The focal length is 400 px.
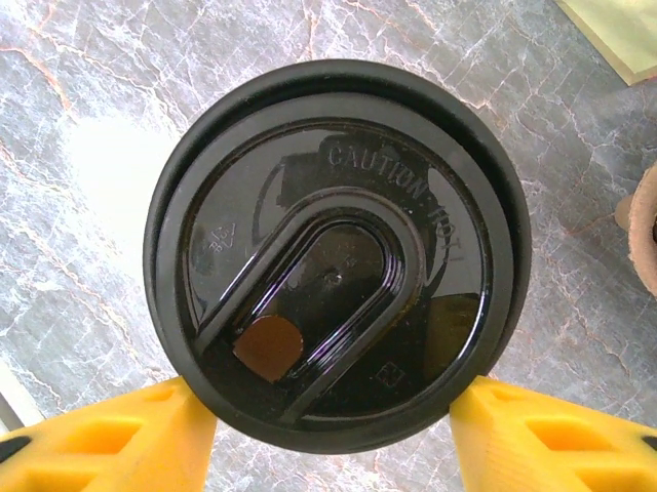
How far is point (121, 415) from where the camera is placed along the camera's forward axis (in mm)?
71

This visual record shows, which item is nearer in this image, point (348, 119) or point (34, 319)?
point (348, 119)

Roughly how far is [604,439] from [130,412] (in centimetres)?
8.0

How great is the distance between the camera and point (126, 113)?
7.76 inches

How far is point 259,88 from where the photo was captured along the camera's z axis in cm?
7.9

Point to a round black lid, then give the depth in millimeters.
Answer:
(339, 154), 79 millimeters

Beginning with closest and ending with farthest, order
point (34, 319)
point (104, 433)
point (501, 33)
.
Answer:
point (104, 433) < point (501, 33) < point (34, 319)

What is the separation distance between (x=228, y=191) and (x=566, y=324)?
7.66 inches

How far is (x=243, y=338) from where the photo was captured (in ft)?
0.269

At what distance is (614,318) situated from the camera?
203mm

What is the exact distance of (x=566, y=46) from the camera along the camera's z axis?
0.187m

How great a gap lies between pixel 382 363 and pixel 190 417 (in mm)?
40

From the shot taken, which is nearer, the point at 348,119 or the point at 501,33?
the point at 348,119

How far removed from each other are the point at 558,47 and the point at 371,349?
183 mm

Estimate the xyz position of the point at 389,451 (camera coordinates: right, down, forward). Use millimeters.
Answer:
(31, 113, 215)

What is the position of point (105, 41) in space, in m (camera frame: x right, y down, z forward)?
(-0.111, -0.098, 0.193)

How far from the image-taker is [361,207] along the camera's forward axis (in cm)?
7.9

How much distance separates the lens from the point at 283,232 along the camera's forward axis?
0.079 m
